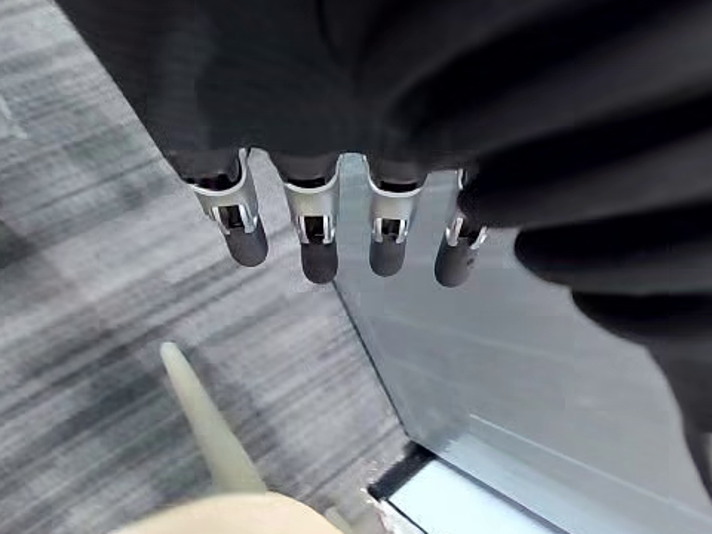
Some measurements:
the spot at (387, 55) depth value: 6 centimetres
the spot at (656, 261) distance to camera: 5 centimetres
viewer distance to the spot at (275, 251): 71 centimetres
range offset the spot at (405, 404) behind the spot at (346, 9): 73 centimetres
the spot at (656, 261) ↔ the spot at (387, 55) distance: 4 centimetres
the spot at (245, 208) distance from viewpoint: 15 centimetres
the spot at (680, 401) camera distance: 6 centimetres
